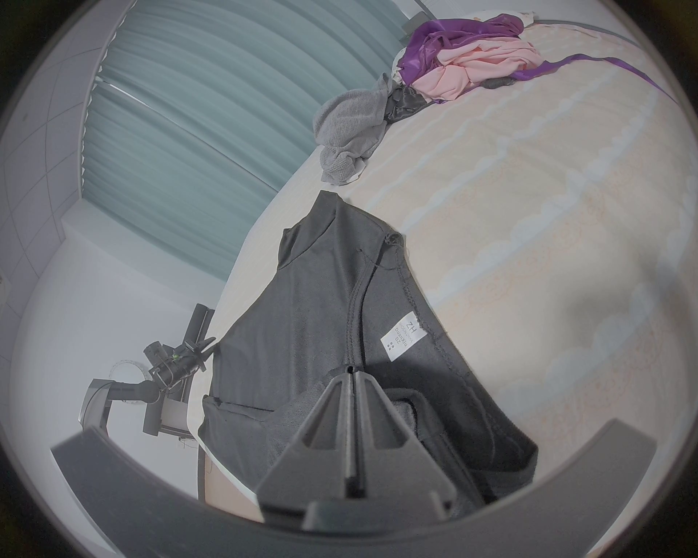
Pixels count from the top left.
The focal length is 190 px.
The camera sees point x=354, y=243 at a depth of 202 mm.
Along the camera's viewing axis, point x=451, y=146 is 167 mm out.
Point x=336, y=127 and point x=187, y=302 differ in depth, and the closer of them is point x=336, y=127.
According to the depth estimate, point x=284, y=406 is 160 mm from the camera.
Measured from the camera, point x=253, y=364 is 261 mm away.
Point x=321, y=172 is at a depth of 524 mm.
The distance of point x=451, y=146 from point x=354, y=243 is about 157 mm.
